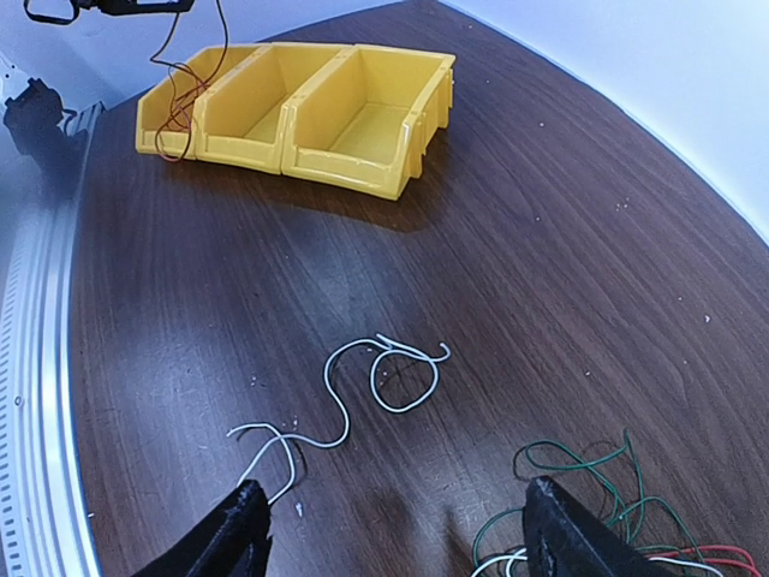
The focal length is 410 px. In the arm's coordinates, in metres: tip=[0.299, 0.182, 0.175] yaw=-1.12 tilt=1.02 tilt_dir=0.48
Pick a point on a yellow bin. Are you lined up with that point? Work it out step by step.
Yellow bin: at (364, 119)
Where the gripper would land, going straight down: (411, 521)
Offset right in the image ≈ -0.040 m
Offset up in the image ≈ 0.402 m
Image right, in the arm's axes = (cos(yaw), sin(yaw)) = (cos(-1.12), sin(-1.12)) = (0.436, -0.900)
Image up, in the arm's axes = (-sin(yaw), cos(yaw)) = (0.900, 0.436)
Move = offset right × image right + offset up × image up = -0.040 × (0.436, -0.900) + 0.402 × (0.900, 0.436) = (0.344, 0.211) m
Goal = tip + move = (0.299, 0.182) + (0.344, 0.211) = (0.643, 0.393) m
Length of the move = √(0.344² + 0.211²) = 0.404 m
Lined up (within 0.02 m)? 0.404 ≥ 0.02, so no
